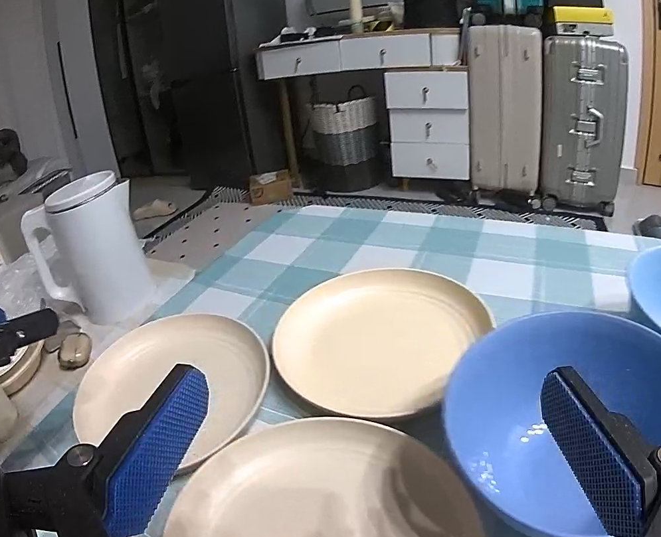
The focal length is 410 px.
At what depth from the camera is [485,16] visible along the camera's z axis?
59.01 inches

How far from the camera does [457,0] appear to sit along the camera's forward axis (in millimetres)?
1491

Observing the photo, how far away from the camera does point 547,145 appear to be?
1.536 meters

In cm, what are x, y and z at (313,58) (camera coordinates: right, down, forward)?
(-10.5, -101.8, 178.7)

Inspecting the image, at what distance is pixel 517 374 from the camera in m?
0.266

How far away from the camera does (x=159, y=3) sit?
6.267 feet

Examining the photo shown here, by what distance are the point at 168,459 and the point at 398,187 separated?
2028 millimetres

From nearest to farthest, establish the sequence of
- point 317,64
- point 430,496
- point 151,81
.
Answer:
point 430,496
point 317,64
point 151,81

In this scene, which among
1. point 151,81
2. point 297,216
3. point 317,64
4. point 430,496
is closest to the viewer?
point 430,496

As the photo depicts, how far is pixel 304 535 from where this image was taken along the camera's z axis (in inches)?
8.47

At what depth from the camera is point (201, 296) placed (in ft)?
1.580

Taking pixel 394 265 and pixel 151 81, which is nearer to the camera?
pixel 394 265

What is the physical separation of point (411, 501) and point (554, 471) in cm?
10.7

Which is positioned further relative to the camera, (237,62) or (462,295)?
(237,62)

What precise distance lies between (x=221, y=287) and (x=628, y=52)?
8.256 feet

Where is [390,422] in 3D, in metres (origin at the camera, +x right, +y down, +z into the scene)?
(0.045, 0.119, 0.296)

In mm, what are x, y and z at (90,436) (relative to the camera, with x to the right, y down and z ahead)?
(-201, 138, 273)

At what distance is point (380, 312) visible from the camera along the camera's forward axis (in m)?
0.415

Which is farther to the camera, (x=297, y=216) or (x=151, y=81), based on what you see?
(x=151, y=81)

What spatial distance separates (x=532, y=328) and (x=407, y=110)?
66.15 inches

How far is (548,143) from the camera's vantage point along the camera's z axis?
153.0 cm

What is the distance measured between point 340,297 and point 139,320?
9.66 inches

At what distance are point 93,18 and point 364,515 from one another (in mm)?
3617
